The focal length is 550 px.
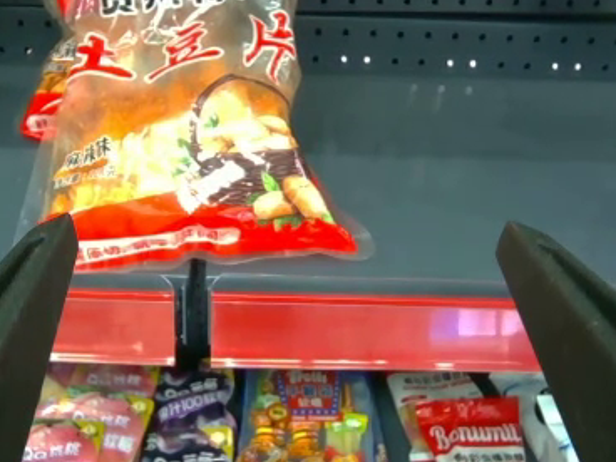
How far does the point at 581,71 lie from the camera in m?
0.533

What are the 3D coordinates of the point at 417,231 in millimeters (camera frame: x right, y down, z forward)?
(68, 1, 352)

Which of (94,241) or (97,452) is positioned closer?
(94,241)

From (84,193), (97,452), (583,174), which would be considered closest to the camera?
(84,193)

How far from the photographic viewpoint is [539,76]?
534mm

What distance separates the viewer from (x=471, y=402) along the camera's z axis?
688 mm

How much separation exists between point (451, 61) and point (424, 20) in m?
0.047

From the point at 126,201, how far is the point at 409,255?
16.7cm

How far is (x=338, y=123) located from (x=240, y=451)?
0.399 m

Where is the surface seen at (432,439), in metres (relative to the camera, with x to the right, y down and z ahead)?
(0.147, 0.249, 0.656)

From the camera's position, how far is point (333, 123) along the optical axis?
0.448 metres

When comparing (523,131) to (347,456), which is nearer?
(523,131)

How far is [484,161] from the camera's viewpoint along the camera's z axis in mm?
425

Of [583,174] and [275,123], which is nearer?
[275,123]

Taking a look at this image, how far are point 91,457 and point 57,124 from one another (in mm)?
457

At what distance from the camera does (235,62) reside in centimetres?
31.2

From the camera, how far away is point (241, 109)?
0.299 m

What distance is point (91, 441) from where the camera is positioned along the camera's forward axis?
1.997 feet

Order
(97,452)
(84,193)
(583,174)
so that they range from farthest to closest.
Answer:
(97,452) > (583,174) > (84,193)

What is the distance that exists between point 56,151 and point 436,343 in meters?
0.241

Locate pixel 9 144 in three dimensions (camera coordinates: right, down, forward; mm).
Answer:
(-225, -65, 392)

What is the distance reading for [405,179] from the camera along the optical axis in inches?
15.67

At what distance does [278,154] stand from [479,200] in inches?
6.48
